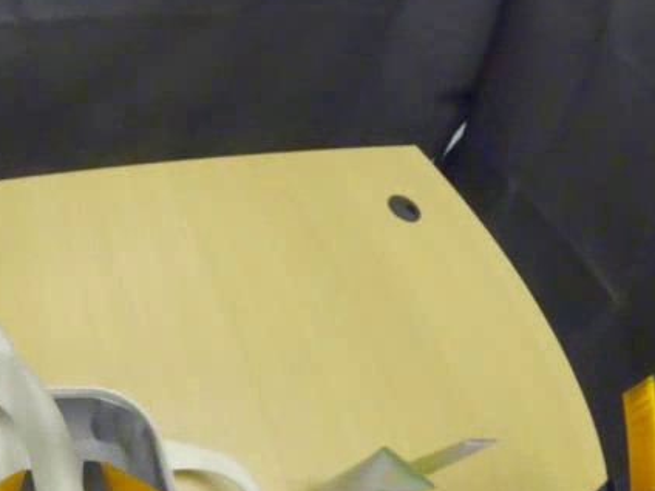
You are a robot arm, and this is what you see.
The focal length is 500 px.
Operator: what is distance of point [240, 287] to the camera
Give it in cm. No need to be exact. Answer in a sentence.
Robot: Along the camera's viewing axis, point [240, 287] is 66 centimeters out.
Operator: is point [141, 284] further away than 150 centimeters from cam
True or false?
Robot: false
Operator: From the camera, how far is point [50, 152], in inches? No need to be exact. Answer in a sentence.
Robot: Point [50, 152] lies at roughly 32 inches from the camera.
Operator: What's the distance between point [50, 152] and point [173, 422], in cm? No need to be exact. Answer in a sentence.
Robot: Measured point to point, point [50, 152] and point [173, 422] are 65 centimeters apart.
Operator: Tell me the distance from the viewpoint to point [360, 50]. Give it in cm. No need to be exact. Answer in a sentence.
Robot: In this image, the depth of point [360, 50] is roughly 101 centimeters.
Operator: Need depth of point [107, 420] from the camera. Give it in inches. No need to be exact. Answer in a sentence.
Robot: Relative to the camera, point [107, 420] sits at a depth of 17 inches.
